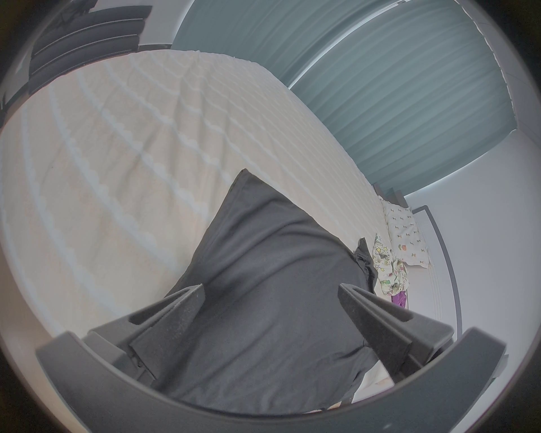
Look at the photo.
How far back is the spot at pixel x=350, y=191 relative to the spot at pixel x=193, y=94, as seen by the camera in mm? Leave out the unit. 412
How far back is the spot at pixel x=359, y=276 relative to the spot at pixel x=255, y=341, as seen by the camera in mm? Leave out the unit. 232
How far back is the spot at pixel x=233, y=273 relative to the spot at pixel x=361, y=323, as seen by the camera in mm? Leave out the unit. 117
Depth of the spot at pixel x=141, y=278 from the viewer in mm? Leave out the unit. 113
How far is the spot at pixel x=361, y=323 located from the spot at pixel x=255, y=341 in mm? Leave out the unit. 157
